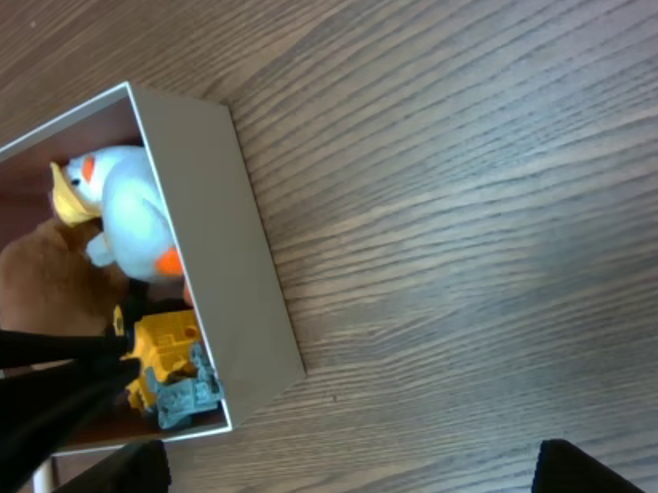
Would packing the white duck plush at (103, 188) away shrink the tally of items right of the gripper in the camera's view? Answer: No
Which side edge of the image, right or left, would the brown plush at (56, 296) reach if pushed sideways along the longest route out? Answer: Right
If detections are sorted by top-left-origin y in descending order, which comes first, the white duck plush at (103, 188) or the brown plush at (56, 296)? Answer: The brown plush
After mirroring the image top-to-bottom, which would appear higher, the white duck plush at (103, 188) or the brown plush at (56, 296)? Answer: The brown plush
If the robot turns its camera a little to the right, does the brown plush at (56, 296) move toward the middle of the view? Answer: No
